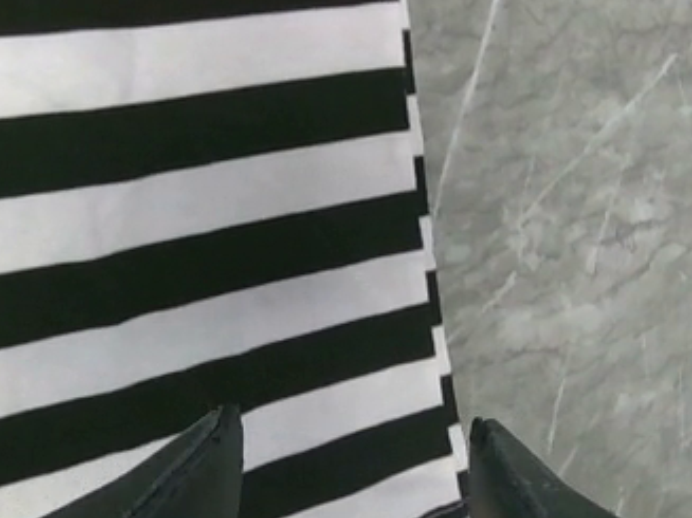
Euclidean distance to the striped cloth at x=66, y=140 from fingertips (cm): 12.3
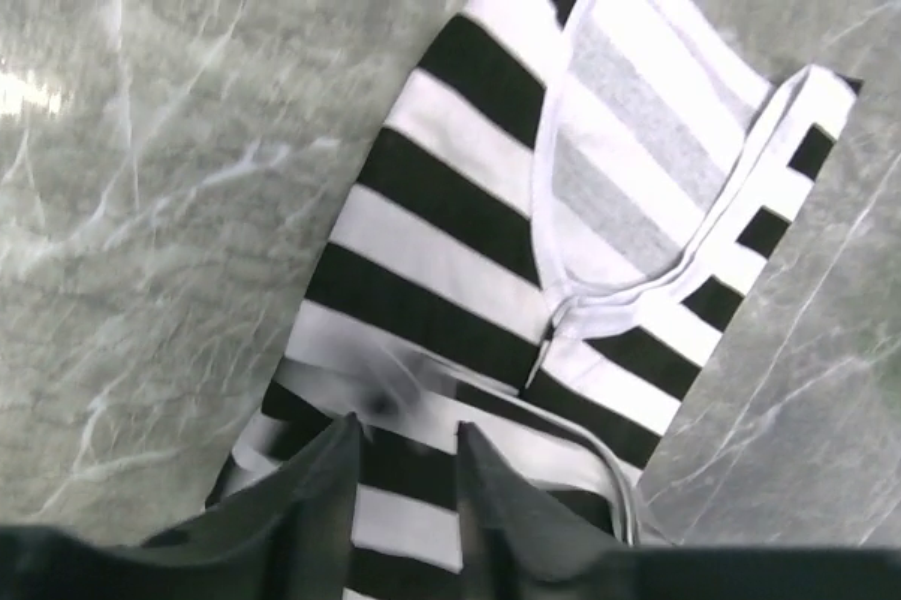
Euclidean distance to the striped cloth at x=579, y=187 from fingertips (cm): 13.1
